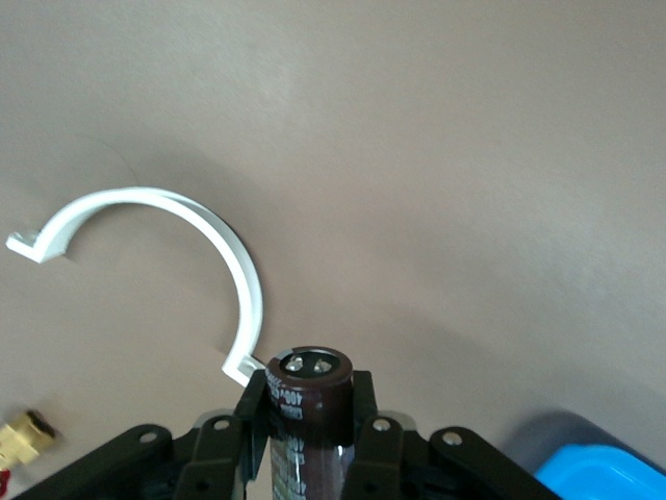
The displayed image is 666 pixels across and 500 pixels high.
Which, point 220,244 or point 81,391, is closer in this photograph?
point 220,244

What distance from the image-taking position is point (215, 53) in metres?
0.26

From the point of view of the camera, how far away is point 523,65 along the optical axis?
24.7 cm

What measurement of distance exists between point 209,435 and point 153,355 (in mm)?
232

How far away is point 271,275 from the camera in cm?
29.2

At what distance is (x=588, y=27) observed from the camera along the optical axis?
240 millimetres

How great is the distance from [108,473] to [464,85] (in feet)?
0.85

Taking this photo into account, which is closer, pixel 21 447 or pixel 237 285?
pixel 237 285

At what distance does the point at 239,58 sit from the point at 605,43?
0.23 meters

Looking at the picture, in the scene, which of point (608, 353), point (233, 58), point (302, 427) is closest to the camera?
point (302, 427)

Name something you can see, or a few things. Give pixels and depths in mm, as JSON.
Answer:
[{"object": "brass fitting", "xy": [22, 439], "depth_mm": 320}, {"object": "white curved clip", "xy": [200, 221], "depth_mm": 259}, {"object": "dark brown capacitor", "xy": [309, 391], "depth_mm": 127}]

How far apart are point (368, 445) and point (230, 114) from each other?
229mm

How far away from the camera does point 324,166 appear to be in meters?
0.27

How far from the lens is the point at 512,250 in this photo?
0.902 ft

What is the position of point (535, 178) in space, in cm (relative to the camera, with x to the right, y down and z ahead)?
(13.0, -5.0, 26.3)

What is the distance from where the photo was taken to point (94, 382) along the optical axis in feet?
1.07

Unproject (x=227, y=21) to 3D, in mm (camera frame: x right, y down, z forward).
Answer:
(-69, -147, 253)

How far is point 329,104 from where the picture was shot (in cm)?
26.1
